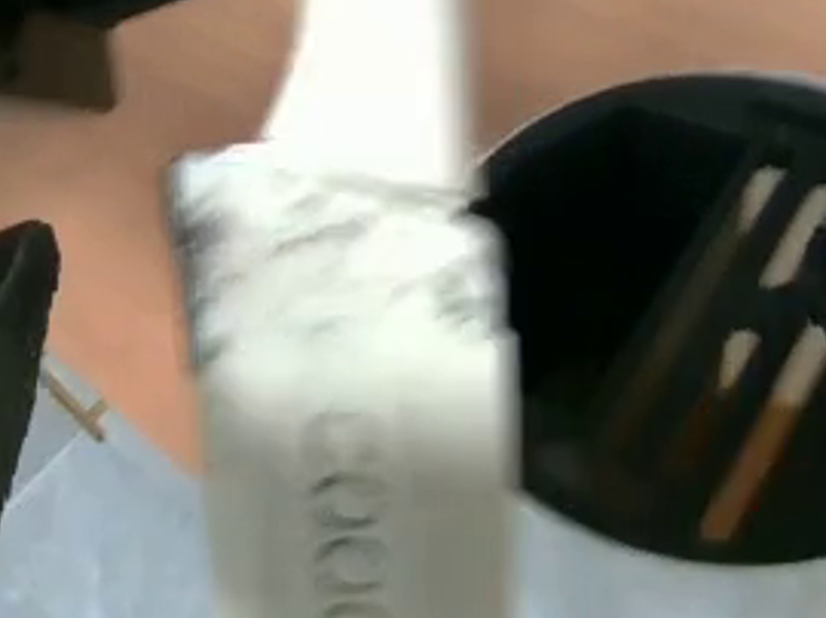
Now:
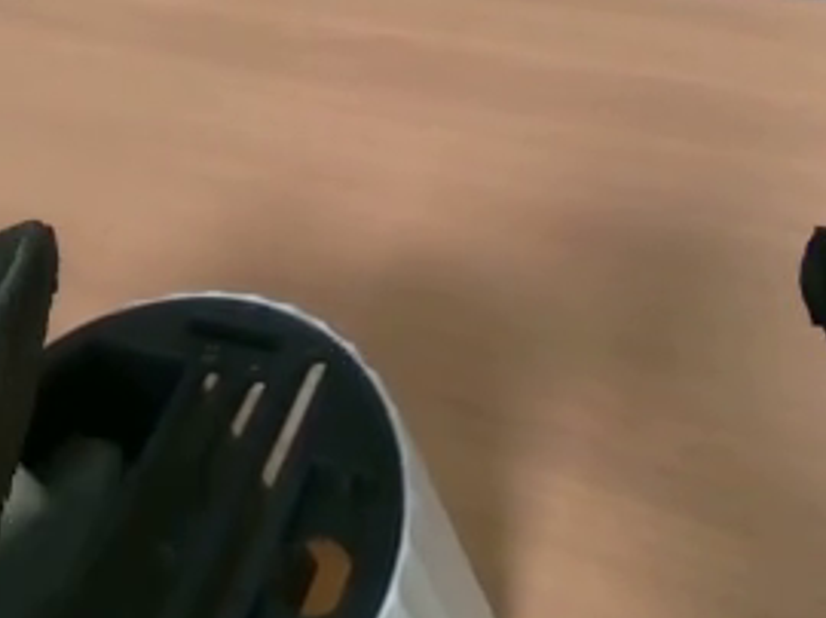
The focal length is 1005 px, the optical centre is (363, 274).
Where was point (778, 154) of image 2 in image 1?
out of view
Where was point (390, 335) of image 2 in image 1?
hidden
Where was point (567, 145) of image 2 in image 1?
out of view
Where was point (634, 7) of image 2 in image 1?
out of view
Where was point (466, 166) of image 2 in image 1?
out of view
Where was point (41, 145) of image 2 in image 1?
out of view
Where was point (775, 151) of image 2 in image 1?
out of view
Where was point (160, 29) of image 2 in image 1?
out of view
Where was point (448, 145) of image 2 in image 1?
out of view
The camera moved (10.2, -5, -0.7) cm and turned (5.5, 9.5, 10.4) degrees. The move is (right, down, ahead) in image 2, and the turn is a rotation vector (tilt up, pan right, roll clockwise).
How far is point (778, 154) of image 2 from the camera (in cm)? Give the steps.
Match in image 1: out of view, so can't triangulate
Depth ~ 54.7 cm
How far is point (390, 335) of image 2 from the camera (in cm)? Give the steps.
Match in image 1: hidden, so can't triangulate
Depth ~ 53.1 cm
